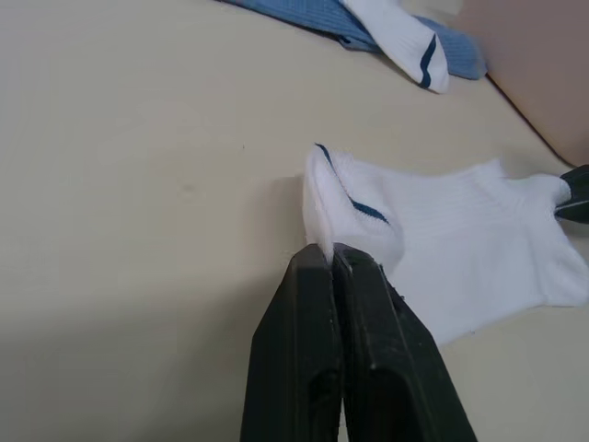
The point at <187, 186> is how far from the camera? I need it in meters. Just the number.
0.121
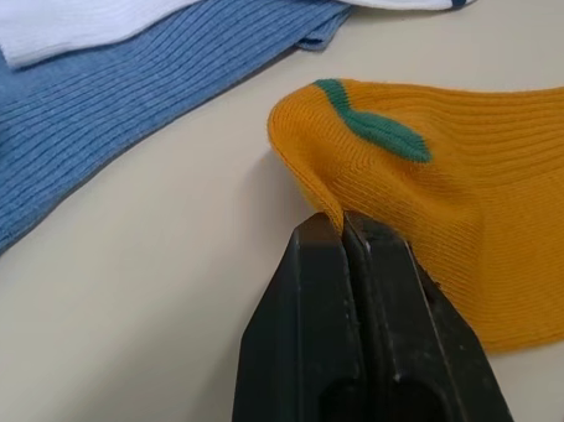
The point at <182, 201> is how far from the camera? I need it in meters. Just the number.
0.130
